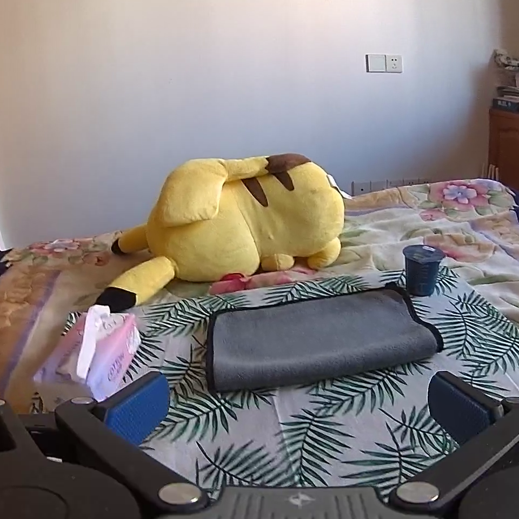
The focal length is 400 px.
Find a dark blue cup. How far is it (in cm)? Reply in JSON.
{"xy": [421, 270], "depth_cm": 60.3}
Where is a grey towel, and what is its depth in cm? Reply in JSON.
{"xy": [320, 340], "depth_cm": 51.4}
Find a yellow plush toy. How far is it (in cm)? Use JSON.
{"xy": [244, 227], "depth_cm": 72.9}
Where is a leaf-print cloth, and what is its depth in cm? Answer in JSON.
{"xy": [298, 427], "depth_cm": 40.0}
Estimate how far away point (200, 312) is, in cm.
61.5
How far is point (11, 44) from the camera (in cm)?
117.5
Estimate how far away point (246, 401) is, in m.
0.44
